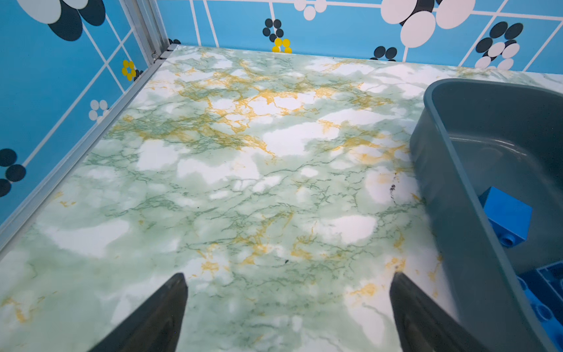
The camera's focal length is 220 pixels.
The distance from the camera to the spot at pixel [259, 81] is thirty-three centimetres.
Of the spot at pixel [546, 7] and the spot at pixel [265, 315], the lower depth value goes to the spot at pixel [265, 315].
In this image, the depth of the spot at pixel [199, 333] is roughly sixteen centimetres.
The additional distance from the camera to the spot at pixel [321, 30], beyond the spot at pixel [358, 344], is twenty-two centimetres.
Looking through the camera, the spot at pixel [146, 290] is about seventeen centimetres away.
